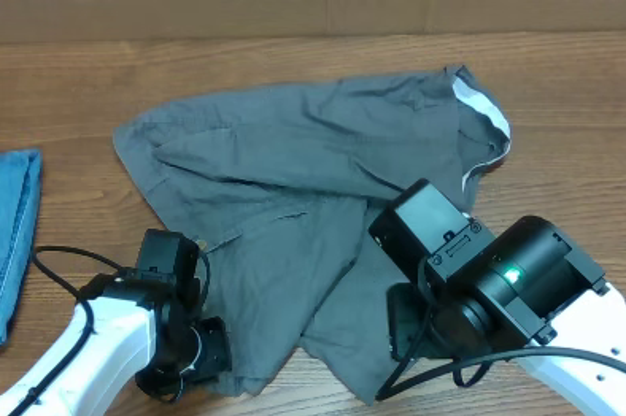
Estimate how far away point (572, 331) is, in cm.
43.0
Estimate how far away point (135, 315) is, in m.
0.593
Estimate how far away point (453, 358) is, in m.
0.622
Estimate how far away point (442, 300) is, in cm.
53.8
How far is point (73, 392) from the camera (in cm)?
49.2
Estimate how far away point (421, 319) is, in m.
0.617
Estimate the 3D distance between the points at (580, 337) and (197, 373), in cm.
46.8
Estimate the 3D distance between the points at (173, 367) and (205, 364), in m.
0.051
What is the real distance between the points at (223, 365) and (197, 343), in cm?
3.8
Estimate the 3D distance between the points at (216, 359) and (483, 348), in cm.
30.8
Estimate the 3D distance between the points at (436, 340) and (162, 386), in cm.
33.8
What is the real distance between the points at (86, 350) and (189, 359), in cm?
22.7
